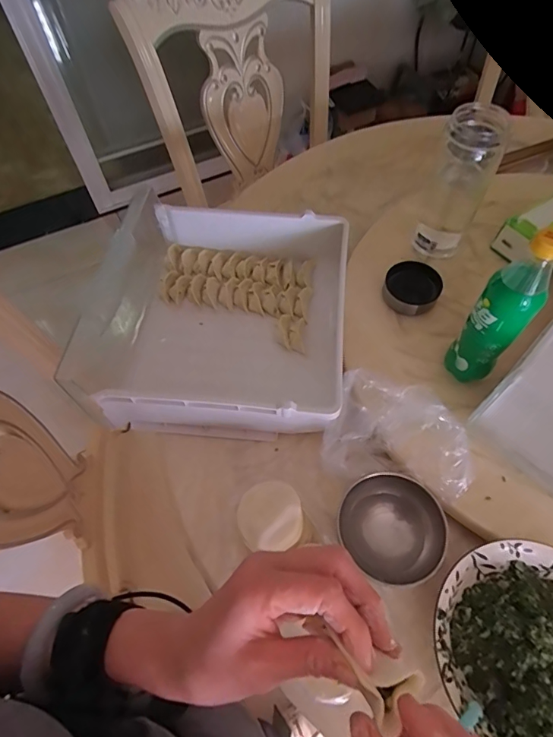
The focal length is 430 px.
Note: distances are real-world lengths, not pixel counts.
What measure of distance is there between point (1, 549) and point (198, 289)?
0.469 m

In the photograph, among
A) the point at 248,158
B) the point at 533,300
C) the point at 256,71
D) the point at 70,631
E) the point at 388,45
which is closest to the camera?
the point at 70,631

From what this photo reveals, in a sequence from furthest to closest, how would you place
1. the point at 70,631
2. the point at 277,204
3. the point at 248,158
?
the point at 248,158, the point at 277,204, the point at 70,631

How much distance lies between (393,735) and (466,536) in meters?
0.374

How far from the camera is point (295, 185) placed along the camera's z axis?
880 mm

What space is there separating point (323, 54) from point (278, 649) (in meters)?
1.185

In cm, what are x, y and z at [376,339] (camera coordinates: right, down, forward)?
(15.6, -4.6, 66.5)

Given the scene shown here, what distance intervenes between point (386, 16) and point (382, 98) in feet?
0.921

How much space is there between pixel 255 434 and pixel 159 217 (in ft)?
1.367

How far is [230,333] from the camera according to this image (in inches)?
27.22

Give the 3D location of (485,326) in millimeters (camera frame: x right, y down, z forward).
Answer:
(242, -49, 496)

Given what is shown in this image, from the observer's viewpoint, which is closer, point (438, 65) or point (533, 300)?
point (533, 300)

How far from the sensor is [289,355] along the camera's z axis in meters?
0.661

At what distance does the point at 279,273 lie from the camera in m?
0.738

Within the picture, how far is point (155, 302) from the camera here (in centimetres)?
73.4

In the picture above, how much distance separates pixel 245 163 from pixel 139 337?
71.9cm

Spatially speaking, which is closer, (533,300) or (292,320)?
(533,300)

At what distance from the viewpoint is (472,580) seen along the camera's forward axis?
48.1 centimetres

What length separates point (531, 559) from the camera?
47.8 cm

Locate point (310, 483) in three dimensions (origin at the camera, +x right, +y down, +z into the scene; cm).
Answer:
(4.6, 15.8, 58.7)

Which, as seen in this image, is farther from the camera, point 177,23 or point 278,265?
point 177,23

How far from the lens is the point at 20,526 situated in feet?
1.989

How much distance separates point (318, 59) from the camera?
3.296ft
